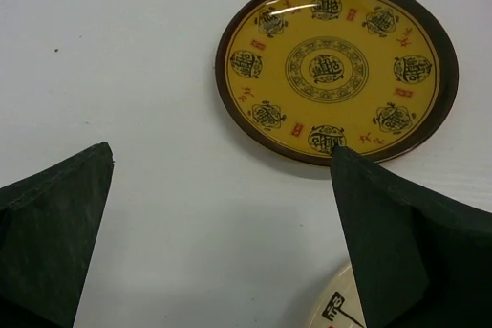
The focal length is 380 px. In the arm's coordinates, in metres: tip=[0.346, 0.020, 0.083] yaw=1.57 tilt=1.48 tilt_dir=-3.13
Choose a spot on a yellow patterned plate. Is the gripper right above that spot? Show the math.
Yellow patterned plate: at (331, 60)
Spot straight below the gripper: (240, 217)
Offset right in the image ≈ 0.064 m
Offset up in the image ≈ 0.102 m
Image right, in the arm's axes = (cos(yaw), sin(yaw)) = (cos(1.57), sin(1.57)) = (0.001, 1.000)
Image up, in the arm's axes = (-sin(yaw), cos(yaw)) = (-1.000, 0.001)
Move = offset right × image right + offset up × image up = 0.064 × (0.001, 1.000) + 0.102 × (-1.000, 0.001) = (-0.102, 0.064) m
Goal = tip + move = (0.346, 0.020) + (-0.102, 0.064) = (0.244, 0.084) m
Length of the move = √((-0.102)² + 0.064²) = 0.120 m
Lined up (within 0.02 m)? 0.120 ≥ 0.02, so no
